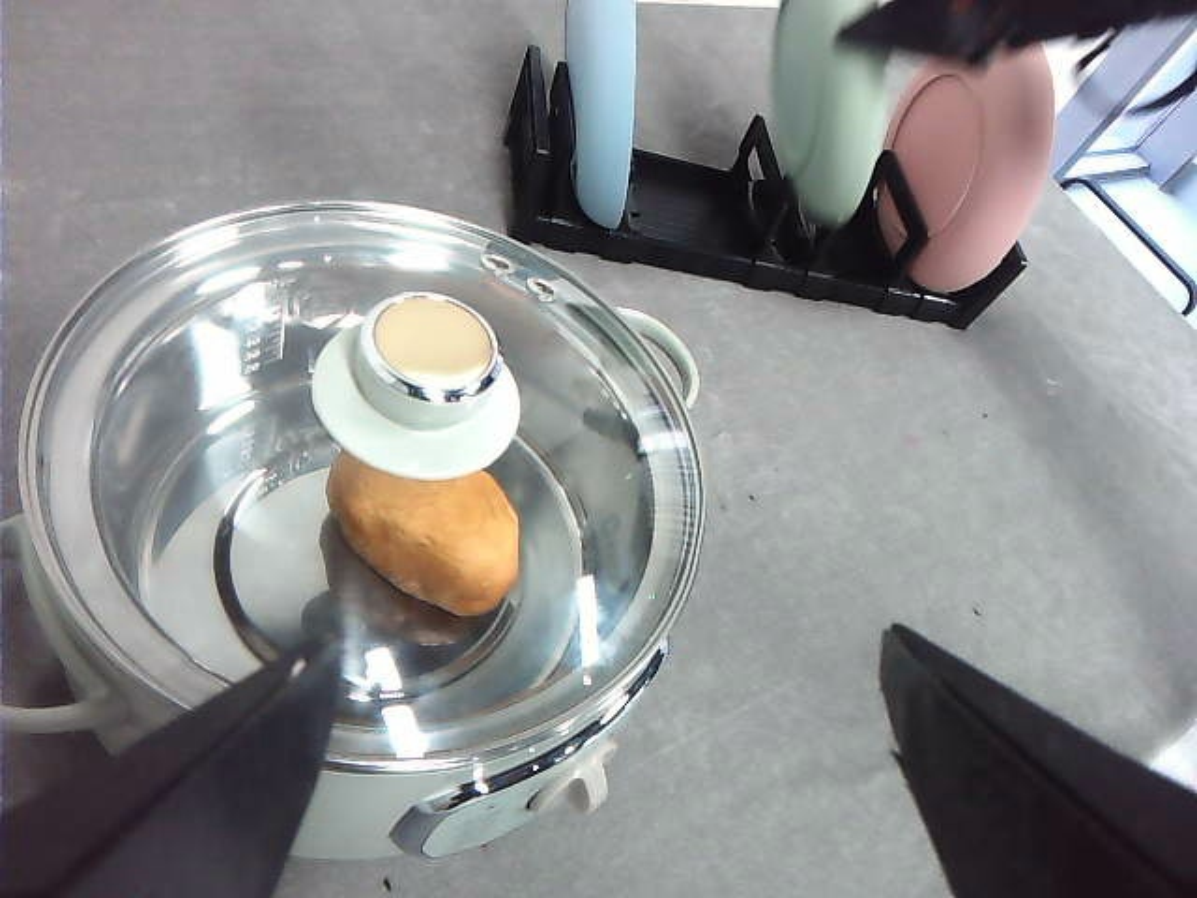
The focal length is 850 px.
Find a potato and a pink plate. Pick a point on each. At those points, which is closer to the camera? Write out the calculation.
Potato: pixel (425, 535), depth ~ 34.5 cm
Pink plate: pixel (958, 171), depth ~ 63.8 cm
Comparison: 34.5 < 63.8
Answer: potato
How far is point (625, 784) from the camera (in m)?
0.422
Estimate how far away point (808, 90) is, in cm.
57.4
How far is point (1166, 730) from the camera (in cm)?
56.4
